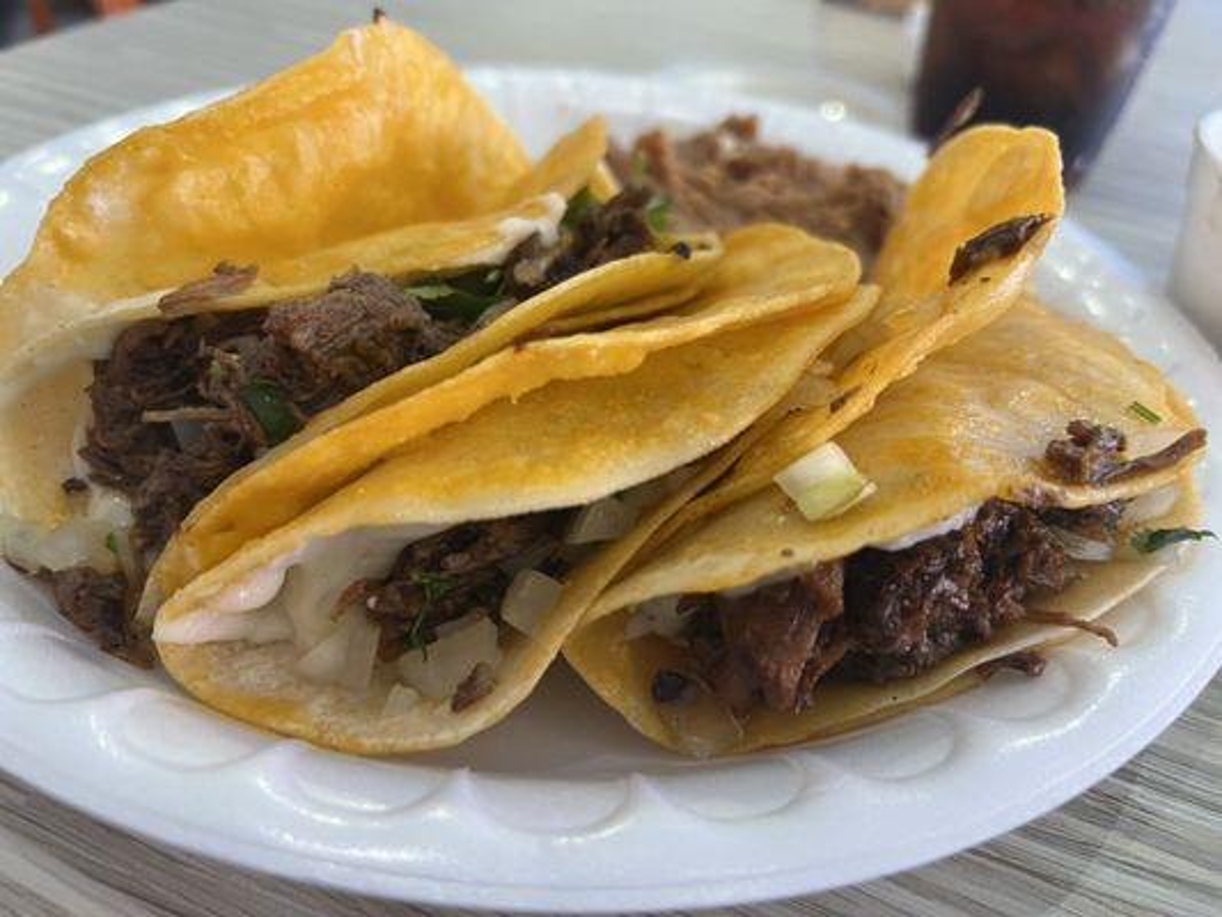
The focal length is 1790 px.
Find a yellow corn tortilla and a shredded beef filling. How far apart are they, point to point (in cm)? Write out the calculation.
Yellow corn tortilla: at (505, 484), depth ≈ 27.8 cm
Shredded beef filling: at (287, 381), depth ≈ 31.0 cm
Gap across the image ≈ 4.3 cm
Depth gap = 31.0 - 27.8 = 3.2 cm
Total distance = √(gap across the image² + depth gap²) = √(4.3² + 3.2²) = 5.4 cm
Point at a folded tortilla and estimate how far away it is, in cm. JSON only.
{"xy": [457, 510], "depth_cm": 27.6}
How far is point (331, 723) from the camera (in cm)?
28.9
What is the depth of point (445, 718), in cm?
29.0
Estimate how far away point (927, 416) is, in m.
0.307
